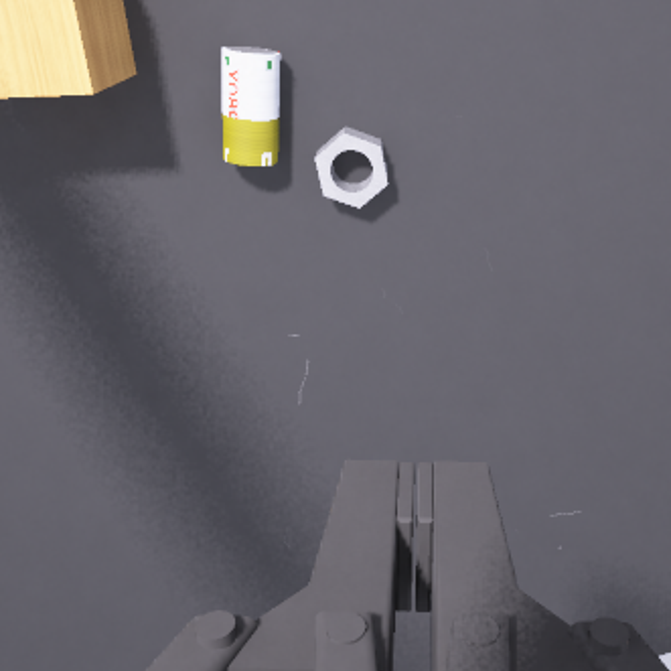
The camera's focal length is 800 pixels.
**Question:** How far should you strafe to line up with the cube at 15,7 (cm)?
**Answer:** 15.6 centimetres left to line up with the cube at 15,7.

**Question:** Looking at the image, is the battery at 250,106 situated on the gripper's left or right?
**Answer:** Left, as far as I can tell.

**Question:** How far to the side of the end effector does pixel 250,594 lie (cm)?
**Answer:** For pixel 250,594: 11.4 centimetres left.

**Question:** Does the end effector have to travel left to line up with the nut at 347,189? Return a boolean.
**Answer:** true

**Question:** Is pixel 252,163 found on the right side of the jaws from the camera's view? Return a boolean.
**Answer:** false

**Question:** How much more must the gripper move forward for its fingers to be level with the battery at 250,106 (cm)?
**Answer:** 26.6 centimetres or so.

